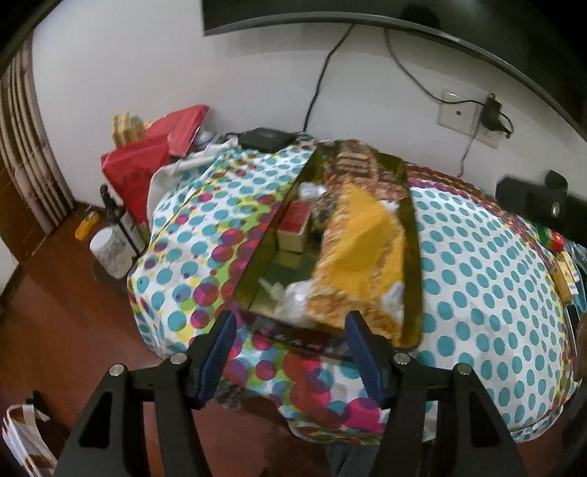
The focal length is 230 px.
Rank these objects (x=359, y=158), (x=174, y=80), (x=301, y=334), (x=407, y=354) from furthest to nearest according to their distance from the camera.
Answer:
(x=174, y=80) → (x=359, y=158) → (x=301, y=334) → (x=407, y=354)

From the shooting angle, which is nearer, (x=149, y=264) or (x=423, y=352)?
(x=423, y=352)

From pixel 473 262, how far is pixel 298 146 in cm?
42.8

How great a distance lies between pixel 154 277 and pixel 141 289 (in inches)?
0.99

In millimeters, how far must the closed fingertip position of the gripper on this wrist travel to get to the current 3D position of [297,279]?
111

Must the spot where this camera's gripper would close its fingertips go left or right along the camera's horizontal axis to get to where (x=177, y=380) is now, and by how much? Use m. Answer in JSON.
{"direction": "left", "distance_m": 0.037}

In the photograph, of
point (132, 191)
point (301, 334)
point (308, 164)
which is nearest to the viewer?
point (301, 334)

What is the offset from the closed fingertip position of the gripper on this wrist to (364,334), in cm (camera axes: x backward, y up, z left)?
(4.3, 0.0, -3.3)

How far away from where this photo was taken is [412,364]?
0.065m

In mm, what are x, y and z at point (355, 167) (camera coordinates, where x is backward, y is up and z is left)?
(-257, 106, -83)

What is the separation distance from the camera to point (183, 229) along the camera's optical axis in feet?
1.009

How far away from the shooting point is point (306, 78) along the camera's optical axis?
39.7cm

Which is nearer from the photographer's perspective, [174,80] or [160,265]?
[160,265]

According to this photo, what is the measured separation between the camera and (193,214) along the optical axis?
330 mm

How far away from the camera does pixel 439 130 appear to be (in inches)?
14.36

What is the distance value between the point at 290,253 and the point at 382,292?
0.124 meters

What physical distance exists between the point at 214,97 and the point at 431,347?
2.334 ft

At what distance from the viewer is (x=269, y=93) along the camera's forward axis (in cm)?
45.1

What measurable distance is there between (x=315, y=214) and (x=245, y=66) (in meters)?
0.467

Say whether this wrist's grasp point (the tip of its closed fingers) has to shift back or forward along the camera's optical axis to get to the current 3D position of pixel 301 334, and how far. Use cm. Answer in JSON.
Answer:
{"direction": "forward", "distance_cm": 3.4}

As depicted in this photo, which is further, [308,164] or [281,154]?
[281,154]

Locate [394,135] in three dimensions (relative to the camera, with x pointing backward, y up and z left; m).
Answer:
(-0.425, 0.271, -0.244)

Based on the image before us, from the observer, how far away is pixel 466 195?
1.193ft

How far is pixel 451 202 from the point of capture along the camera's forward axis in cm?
34.6

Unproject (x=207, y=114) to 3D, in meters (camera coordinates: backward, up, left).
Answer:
(-0.538, 0.406, 0.242)

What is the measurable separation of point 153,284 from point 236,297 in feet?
0.465

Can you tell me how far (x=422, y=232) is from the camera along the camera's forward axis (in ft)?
0.965
